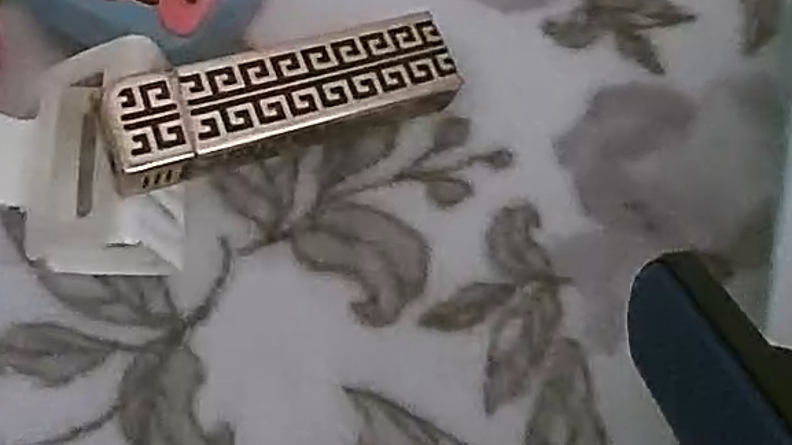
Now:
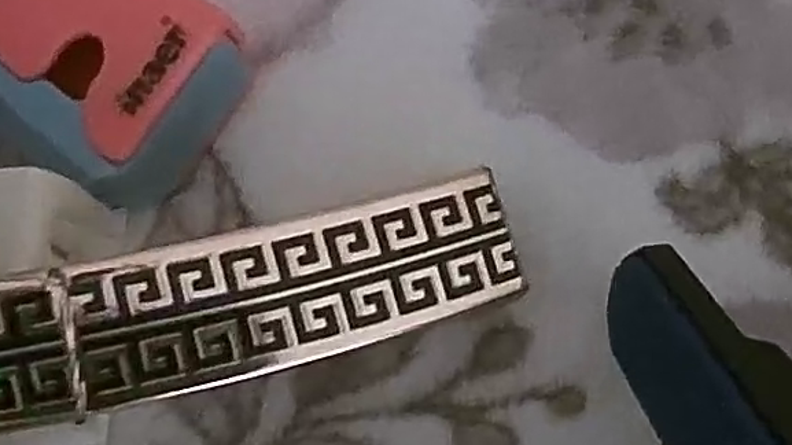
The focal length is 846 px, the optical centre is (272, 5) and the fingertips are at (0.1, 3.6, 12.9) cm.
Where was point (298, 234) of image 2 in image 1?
[316, 46]
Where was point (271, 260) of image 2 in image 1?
[301, 60]
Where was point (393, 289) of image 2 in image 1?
[377, 77]
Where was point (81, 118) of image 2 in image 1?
[157, 14]
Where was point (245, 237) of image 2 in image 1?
[284, 48]
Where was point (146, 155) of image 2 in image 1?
[204, 30]
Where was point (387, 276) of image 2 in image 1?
[373, 70]
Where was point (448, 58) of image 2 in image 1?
out of view
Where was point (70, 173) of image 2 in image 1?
[155, 42]
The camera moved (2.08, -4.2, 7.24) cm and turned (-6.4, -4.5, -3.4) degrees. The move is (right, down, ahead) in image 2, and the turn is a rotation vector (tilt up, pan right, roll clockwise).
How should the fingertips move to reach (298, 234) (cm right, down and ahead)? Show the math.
Same point in image 1: (316, 46)
Lens distortion: small
Without the rotation = (316, 46) rotated by (6.4, 4.5, 3.4) degrees = (383, -44)
Disparity in y = -44 − 234 = -278 px
Pixels from centre = -44 − 5 = -49 px
Depth = (focal length × move down − pixels from centre × move ahead) ÷ disparity = (846 × (-4.2) − (-49) × 7.24) ÷ (-278) = (-3553.2 − (-354.76)) ÷ (-278) = -3198.44 ÷ (-278) = 11.5 cm
Right of the camera = (x − centre x) × depth ÷ focal length = (298 − 272) × 11.5 ÷ 846 = 0.4 cm
Down from the camera = (y − centre y) × depth ÷ focal length = (234 − 5) × 11.5 ÷ 846 = 3.1 cm
From the fingertips = (right, down, depth) − fingertips = (0.4, 3.1, 11.5) − (0.1, 3.6, 12.9) = (0.3, -0.5, -1.4) cm
Between the fingers? yes
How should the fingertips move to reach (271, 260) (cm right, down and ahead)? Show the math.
Same point in image 1: (301, 60)
Lens distortion: small
Without the rotation = (301, 60) rotated by (6.4, 4.5, 3.4) degrees = (367, -31)
Disparity in y = -31 − 260 = -291 px
Pixels from centre = -31 − 5 = -36 px
Depth = (focal length × move down − pixels from centre × move ahead) ÷ disparity = (846 × (-4.2) − (-36) × 7.24) ÷ (-291) = (-3553.2 − (-260.64)) ÷ (-291) = -3292.56 ÷ (-291) = 11.3 cm
Right of the camera = (x − centre x) × depth ÷ focal length = (271 − 272) × 11.3 ÷ 846 = 0.0 cm
Down from the camera = (y − centre y) × depth ÷ focal length = (260 − 5) × 11.3 ÷ 846 = 3.4 cm
From the fingertips = (right, down, depth) − fingertips = (0.0, 3.4, 11.3) − (0.1, 3.6, 12.9) = (-0.1, -0.2, -1.6) cm
Between the fingers? yes
